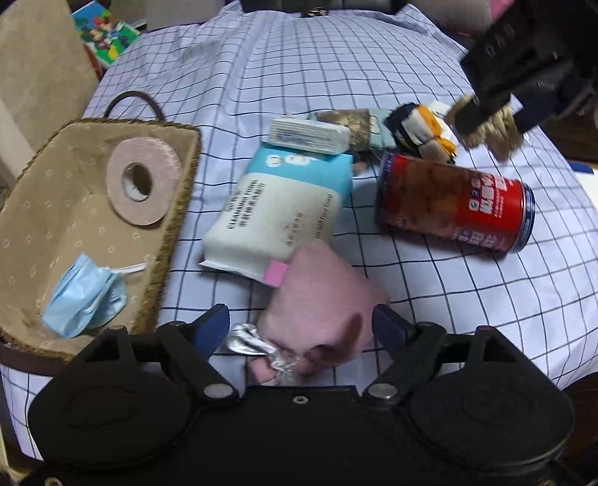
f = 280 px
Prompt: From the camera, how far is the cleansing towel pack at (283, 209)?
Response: about 225 mm

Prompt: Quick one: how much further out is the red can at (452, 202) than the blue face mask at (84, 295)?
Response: about 45 mm

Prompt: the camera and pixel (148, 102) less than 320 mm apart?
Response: yes

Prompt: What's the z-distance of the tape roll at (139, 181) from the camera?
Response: about 245 mm

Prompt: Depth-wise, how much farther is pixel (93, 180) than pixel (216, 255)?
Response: about 37 mm

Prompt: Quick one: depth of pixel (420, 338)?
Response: about 84 mm

